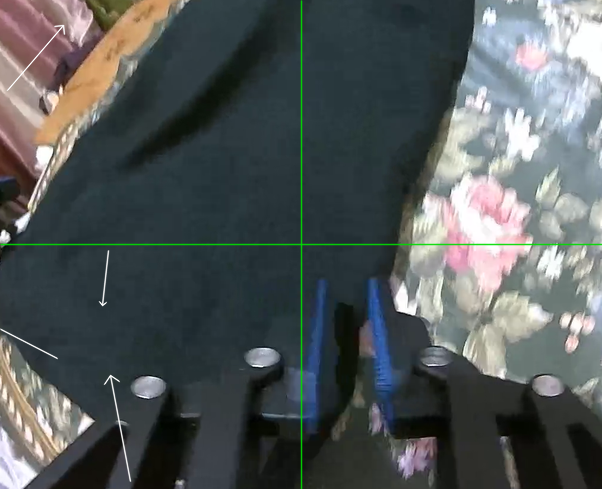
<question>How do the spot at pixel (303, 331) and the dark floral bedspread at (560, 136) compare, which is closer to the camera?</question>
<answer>The spot at pixel (303, 331).</answer>
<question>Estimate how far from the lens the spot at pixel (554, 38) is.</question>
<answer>Approximately 154 mm.</answer>
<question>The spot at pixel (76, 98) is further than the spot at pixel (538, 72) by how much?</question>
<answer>Approximately 521 mm.</answer>
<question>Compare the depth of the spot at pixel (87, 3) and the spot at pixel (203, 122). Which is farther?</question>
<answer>The spot at pixel (87, 3).</answer>
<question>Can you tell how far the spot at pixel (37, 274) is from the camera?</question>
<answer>Approximately 192 mm.</answer>
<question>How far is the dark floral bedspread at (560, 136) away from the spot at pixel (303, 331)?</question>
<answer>Approximately 170 mm.</answer>
